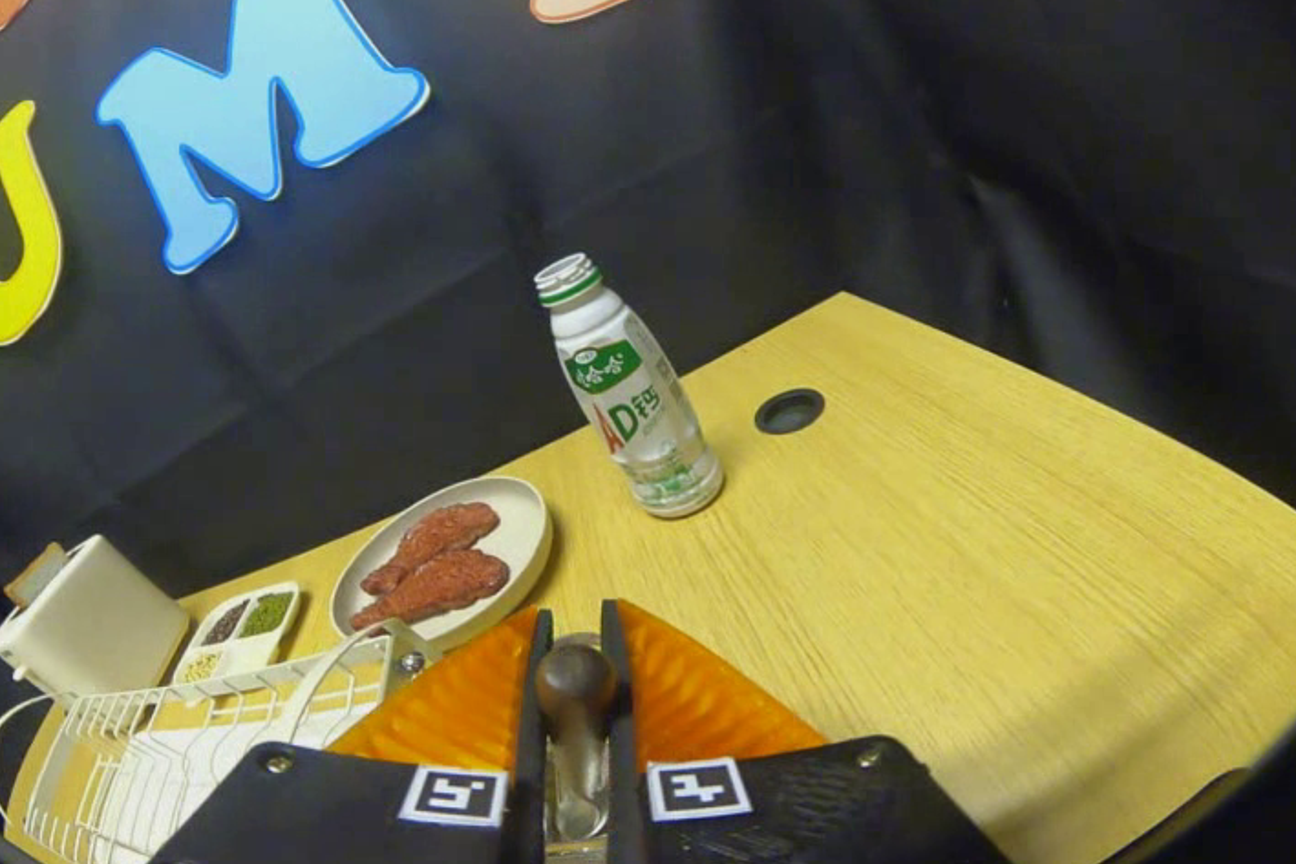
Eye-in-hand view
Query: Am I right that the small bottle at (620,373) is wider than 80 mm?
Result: No
